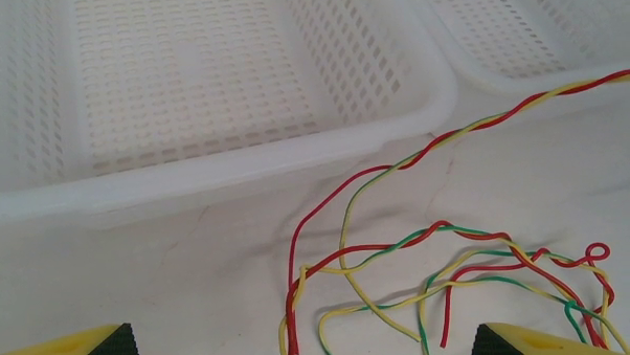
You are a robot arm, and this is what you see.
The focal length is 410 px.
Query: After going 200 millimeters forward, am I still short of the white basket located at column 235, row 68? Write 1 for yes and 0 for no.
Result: 1
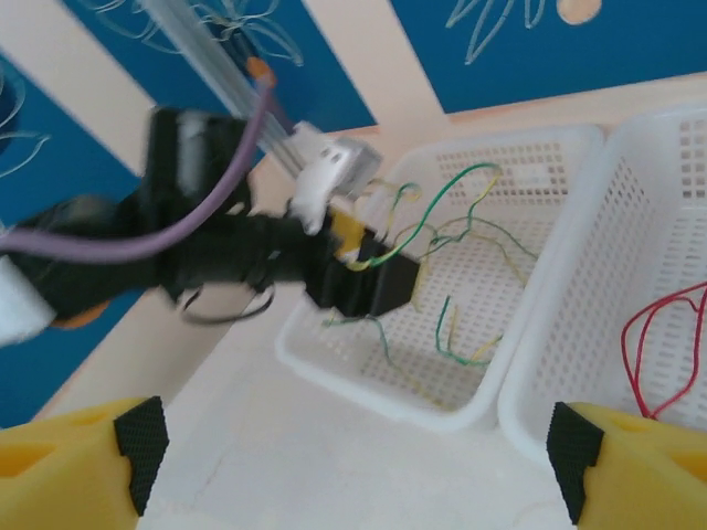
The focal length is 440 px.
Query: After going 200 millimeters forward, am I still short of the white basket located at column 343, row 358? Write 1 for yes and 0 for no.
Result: 1
